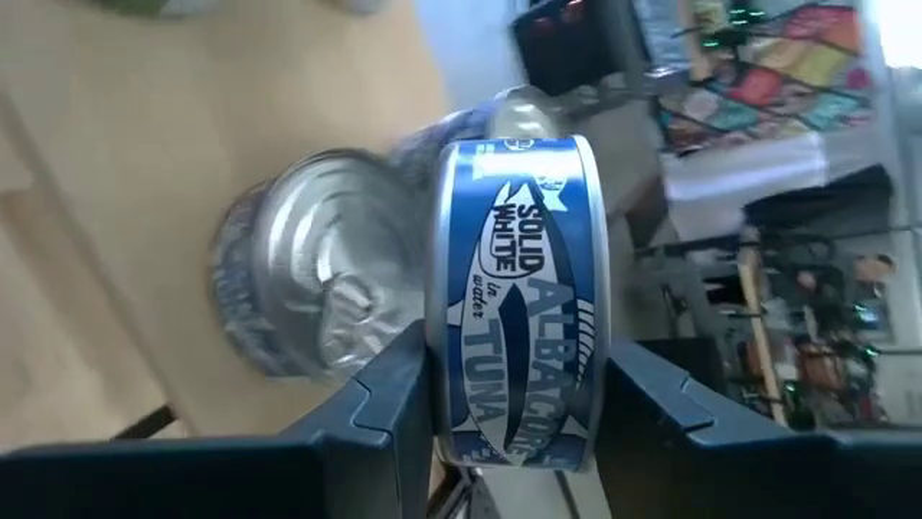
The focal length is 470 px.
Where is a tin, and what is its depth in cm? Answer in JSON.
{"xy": [516, 280], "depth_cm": 8.5}
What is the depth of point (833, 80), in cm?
356.6
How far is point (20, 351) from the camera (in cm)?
22.2
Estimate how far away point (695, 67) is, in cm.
270.3
